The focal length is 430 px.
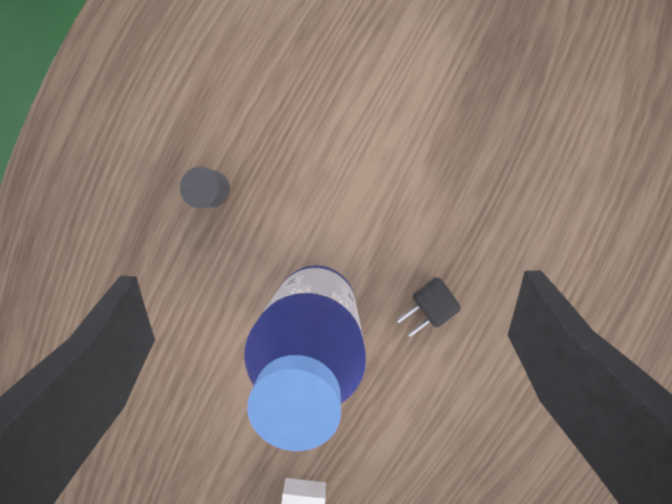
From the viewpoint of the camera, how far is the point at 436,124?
0.276m

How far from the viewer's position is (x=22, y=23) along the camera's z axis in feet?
2.787

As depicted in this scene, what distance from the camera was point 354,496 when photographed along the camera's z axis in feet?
0.999

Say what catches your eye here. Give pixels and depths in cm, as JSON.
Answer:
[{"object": "charger", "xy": [433, 305], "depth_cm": 27.1}, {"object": "bottle", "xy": [298, 381], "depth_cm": 12.7}, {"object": "cylinder", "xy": [204, 188], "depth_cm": 25.2}]

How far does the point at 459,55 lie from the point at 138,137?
0.237 m

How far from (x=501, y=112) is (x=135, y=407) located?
35.6cm

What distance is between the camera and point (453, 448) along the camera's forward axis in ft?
0.985

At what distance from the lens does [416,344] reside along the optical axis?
0.291 meters

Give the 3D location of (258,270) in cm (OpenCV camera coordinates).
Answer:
(-5.3, 1.3, 28.6)

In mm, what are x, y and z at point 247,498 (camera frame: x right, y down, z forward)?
(-73, 203, 305)

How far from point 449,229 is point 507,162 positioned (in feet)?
0.212

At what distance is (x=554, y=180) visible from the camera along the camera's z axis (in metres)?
0.280

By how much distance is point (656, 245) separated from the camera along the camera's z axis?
28.4cm

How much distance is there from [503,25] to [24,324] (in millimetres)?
453

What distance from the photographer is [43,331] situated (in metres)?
0.291
